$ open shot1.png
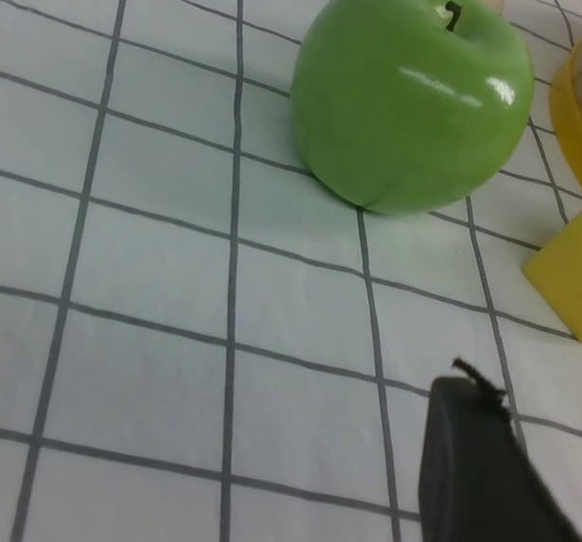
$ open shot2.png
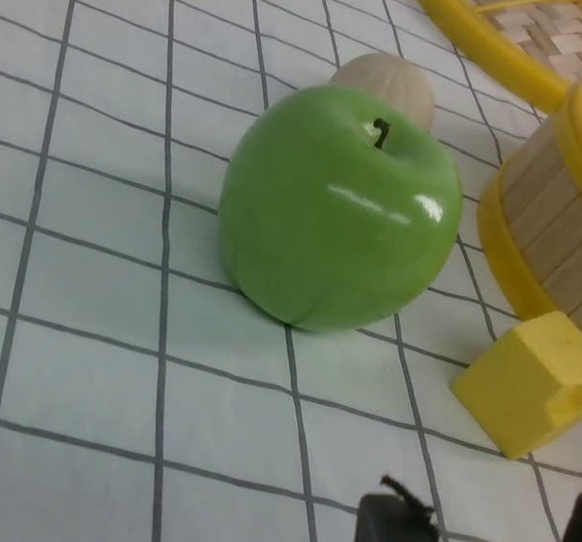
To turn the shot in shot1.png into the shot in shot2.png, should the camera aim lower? no
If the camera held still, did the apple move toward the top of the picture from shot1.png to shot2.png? no
